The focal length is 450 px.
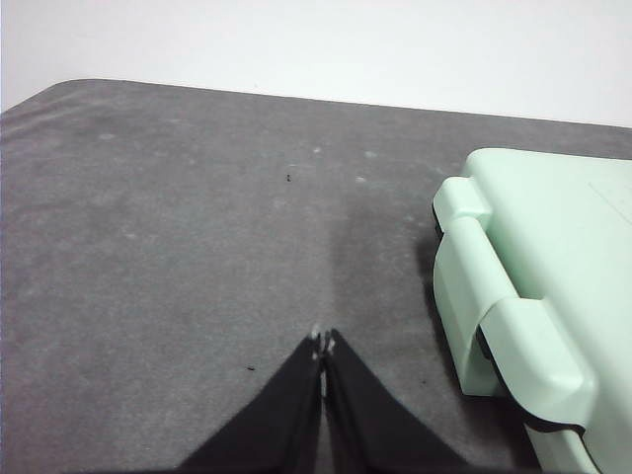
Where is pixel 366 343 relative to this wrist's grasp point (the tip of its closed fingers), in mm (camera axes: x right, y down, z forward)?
(26, 36, 157)

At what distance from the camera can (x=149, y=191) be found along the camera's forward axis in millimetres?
411

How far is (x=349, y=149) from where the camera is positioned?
535mm

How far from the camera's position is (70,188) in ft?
1.319

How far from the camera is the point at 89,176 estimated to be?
42.2 cm

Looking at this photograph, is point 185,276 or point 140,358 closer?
point 140,358

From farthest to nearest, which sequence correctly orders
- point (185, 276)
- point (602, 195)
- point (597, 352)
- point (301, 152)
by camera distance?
point (301, 152) → point (185, 276) → point (602, 195) → point (597, 352)

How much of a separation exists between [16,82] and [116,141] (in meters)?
0.328

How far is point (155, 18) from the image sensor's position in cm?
63.2

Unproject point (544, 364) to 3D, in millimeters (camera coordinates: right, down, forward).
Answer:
(85, 49, 174)

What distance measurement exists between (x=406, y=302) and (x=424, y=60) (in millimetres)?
475

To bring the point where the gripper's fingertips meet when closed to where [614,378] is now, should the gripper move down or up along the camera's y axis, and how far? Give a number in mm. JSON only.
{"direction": "down", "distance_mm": 21}

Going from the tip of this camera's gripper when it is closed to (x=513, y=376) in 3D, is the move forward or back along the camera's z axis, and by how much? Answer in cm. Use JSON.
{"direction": "forward", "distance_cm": 6.1}

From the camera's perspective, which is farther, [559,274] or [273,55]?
[273,55]

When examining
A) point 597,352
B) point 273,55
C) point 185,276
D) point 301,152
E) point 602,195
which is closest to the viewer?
point 597,352

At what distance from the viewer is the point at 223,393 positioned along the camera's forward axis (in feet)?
0.791

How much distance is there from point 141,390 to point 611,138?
701mm

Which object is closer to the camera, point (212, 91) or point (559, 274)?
point (559, 274)

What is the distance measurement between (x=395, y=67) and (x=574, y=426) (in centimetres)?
59.5

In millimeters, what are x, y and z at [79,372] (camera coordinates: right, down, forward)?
(-132, 73, 244)

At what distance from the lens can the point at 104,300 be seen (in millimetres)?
291

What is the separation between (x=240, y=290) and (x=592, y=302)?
208 mm

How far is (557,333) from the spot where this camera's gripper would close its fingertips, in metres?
0.116

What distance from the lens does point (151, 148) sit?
48.7 centimetres

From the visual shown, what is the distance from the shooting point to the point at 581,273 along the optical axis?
0.690 feet

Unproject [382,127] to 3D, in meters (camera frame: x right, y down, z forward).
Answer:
(0.081, -0.149, 0.610)

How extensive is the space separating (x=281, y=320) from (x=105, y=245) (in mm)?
153
